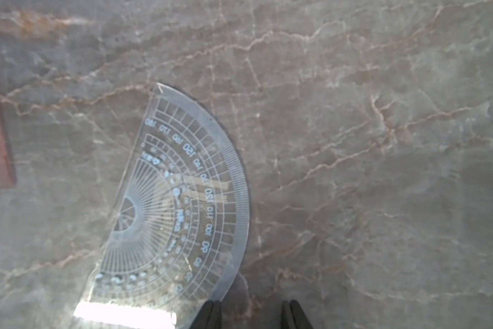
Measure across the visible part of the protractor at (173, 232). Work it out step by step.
True size: about 5.7 cm
Opposite edges: (112, 211), (242, 257)
Apparent size = sqrt((242 - 112)^2 + (257 - 211)^2) = 138 px
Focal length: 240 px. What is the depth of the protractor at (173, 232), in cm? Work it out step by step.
Distance = focal length * true size / apparent size = 240 * 5.7 / 138 = 9.9 cm
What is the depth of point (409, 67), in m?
0.105
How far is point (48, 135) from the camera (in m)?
0.102
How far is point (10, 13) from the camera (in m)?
0.104
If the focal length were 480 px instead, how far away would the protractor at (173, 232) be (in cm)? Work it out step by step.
Distance = focal length * true size / apparent size = 480 * 5.7 / 138 = 19.8 cm
